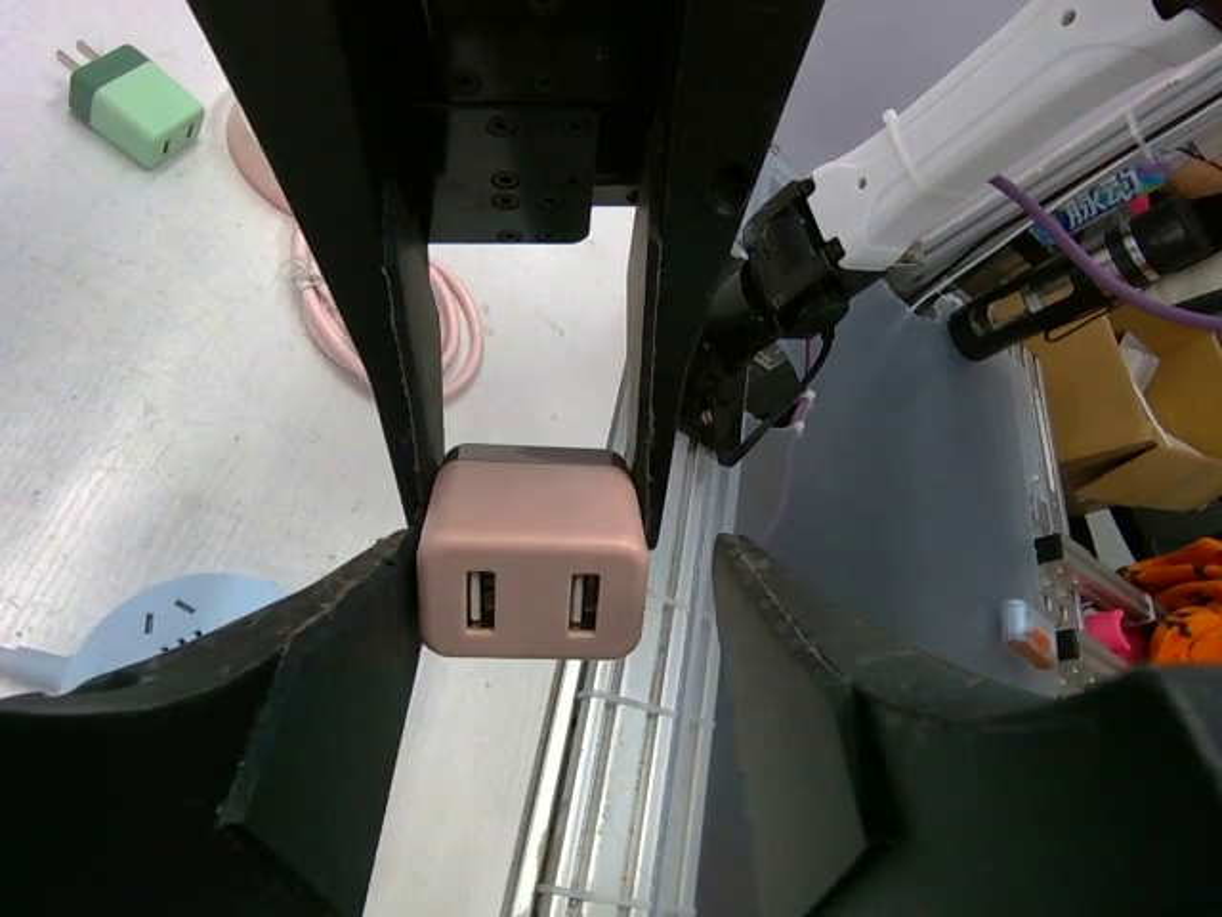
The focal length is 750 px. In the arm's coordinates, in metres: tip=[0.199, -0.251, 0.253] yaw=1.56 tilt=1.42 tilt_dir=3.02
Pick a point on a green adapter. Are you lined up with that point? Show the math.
Green adapter: at (121, 94)
Going straight down, the gripper lands at: (569, 549)
Error right in the image ≈ -0.138 m
Error up in the image ≈ 0.272 m
Image right, in the arm's axes = (cos(yaw), sin(yaw)) = (cos(1.56), sin(1.56)) = (0.011, 1.000)
Image up, in the arm's axes = (-sin(yaw), cos(yaw)) = (-1.000, 0.011)
Move = error right * image right + error up * image up = -0.138 * (0.011, 1.000) + 0.272 * (-1.000, 0.011) = (-0.274, -0.135) m
Goal = tip + move = (0.199, -0.251) + (-0.274, -0.135) = (-0.075, -0.386) m
Length of the move = sqrt((-0.274)^2 + (-0.135)^2) = 0.305 m
Lined up (within 0.02 m)? 0.305 >= 0.02, so no
